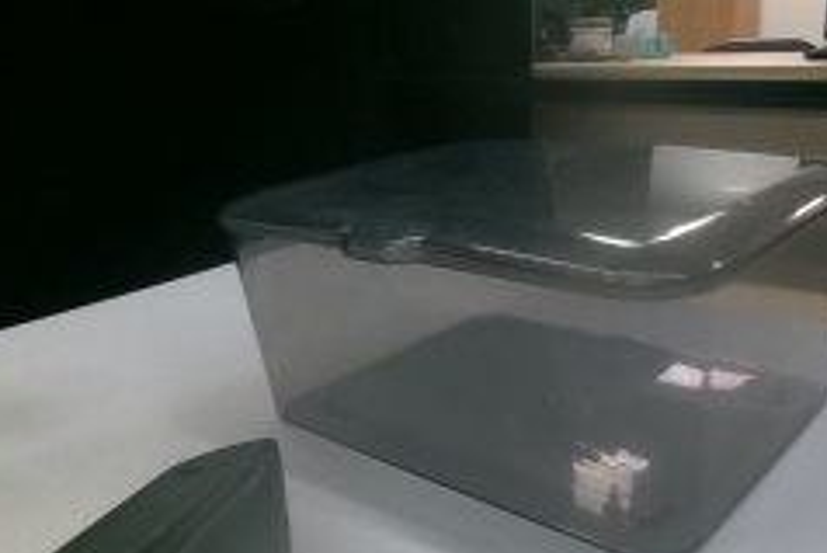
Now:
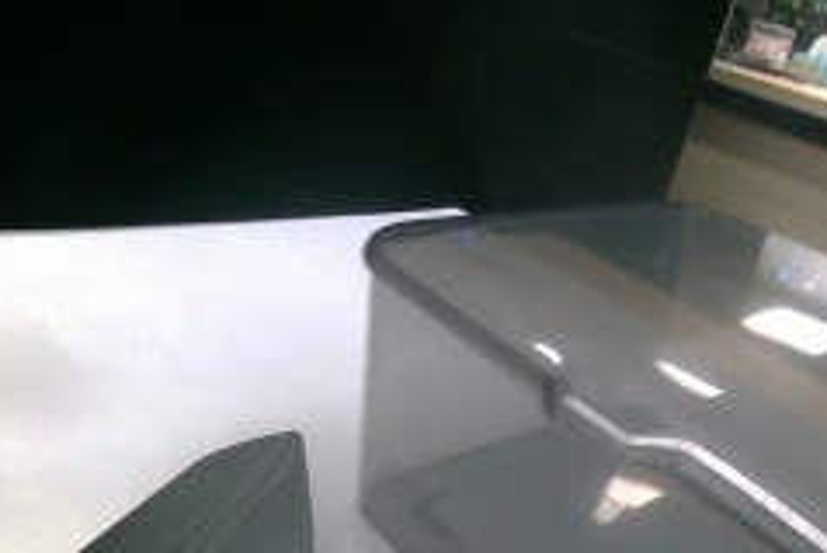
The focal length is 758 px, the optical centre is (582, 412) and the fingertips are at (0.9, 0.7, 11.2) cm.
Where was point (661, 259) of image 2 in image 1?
[458, 163]
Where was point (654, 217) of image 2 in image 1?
[455, 150]
